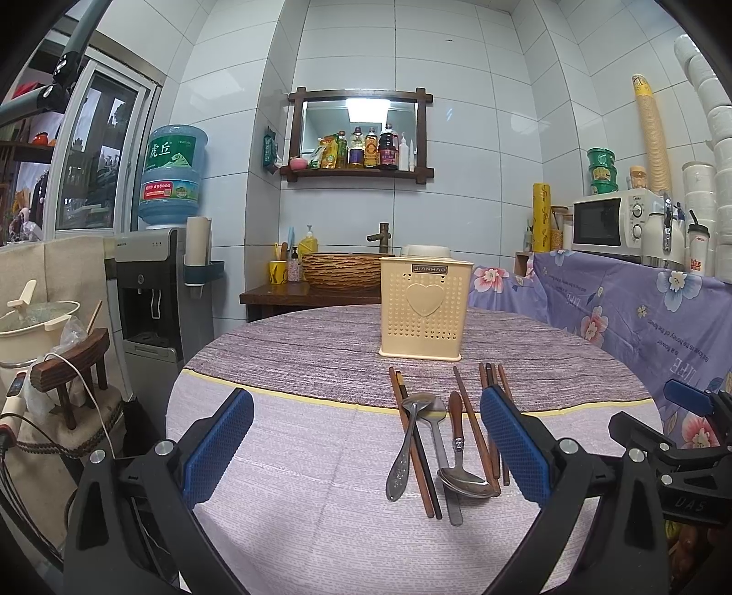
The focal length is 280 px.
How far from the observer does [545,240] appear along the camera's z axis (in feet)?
3.731

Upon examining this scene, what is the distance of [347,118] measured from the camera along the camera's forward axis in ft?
4.111

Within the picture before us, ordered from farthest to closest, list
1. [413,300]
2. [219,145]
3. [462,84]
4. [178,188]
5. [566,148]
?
[462,84] > [566,148] > [219,145] > [178,188] > [413,300]

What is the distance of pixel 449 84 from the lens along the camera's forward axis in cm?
117.8

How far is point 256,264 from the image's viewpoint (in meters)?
1.124

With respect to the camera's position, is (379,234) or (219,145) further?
(379,234)

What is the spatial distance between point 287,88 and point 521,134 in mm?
1347

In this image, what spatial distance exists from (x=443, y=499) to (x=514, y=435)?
0.132m

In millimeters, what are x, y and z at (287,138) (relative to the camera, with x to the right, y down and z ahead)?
(-423, -896, 1256)

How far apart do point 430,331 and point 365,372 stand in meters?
0.119

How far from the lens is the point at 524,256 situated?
4.237 feet

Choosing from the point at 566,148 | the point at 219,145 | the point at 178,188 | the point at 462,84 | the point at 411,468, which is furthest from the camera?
the point at 462,84

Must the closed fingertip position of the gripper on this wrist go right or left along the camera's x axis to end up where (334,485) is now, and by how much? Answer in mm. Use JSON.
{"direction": "left", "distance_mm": 24}

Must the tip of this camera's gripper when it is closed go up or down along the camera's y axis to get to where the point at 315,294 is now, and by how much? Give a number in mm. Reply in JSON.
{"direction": "up", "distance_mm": 82}

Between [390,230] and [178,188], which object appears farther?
[390,230]

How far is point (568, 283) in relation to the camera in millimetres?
901

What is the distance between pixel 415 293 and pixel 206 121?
120.6cm

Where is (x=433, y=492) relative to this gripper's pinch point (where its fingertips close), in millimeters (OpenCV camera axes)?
(49, 101, 39)

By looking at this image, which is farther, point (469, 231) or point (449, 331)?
point (469, 231)

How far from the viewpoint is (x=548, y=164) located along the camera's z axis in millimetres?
1200

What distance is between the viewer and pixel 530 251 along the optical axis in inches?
50.37

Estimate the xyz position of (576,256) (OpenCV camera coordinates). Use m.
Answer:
(0.815, -0.199, 0.858)

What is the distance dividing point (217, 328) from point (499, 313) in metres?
1.063

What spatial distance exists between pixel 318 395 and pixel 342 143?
127.2 cm

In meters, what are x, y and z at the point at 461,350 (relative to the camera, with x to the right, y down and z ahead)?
(0.166, 0.075, 0.470)

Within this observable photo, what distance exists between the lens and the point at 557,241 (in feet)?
3.629

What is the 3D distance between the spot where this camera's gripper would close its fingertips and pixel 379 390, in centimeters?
21.5
